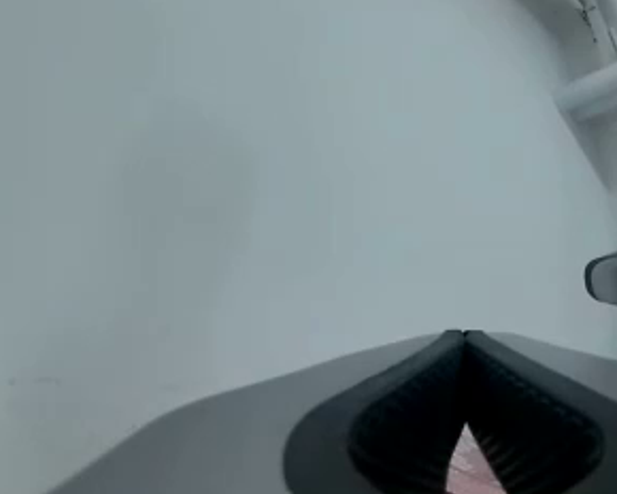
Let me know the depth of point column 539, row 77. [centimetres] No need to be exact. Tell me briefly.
Depth: 108 cm.
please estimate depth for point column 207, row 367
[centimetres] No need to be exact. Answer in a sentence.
Its depth is about 57 cm.
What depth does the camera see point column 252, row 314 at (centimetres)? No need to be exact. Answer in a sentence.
I'd estimate 62 cm.
